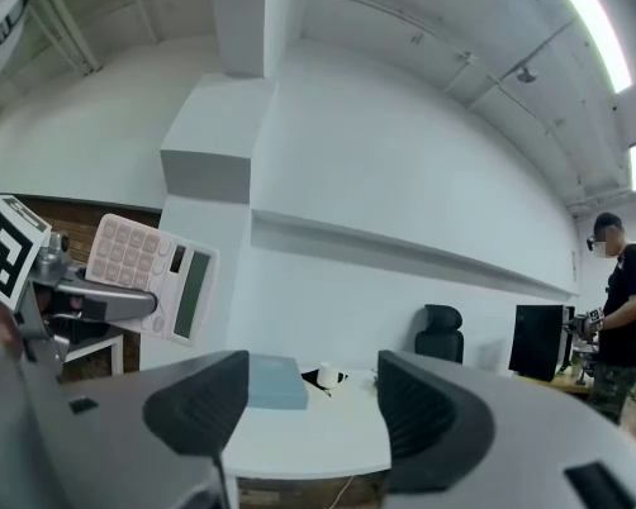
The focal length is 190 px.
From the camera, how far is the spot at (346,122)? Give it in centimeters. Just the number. 100.9
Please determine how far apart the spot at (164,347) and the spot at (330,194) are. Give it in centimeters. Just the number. 104.0
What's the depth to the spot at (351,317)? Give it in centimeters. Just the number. 102.5
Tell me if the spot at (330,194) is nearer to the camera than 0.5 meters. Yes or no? no
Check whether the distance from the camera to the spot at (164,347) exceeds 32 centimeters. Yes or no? yes
